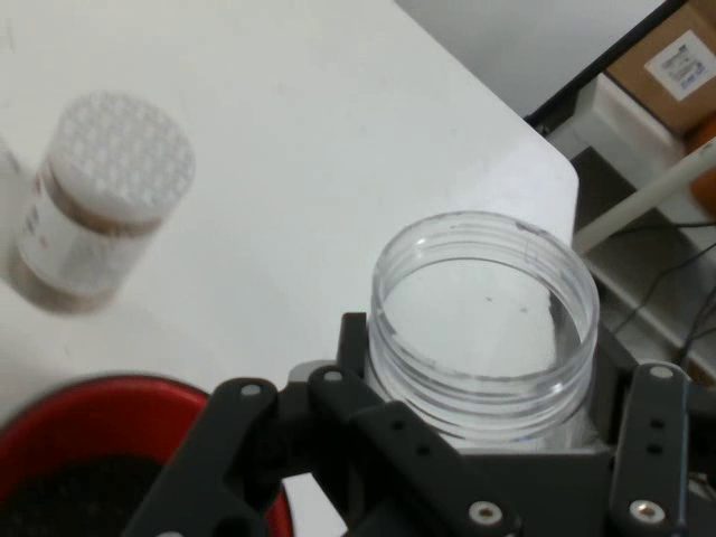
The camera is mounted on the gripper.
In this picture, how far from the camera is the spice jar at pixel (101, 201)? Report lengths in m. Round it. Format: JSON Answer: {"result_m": 0.31}
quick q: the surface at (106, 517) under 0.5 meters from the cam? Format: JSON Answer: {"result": true}
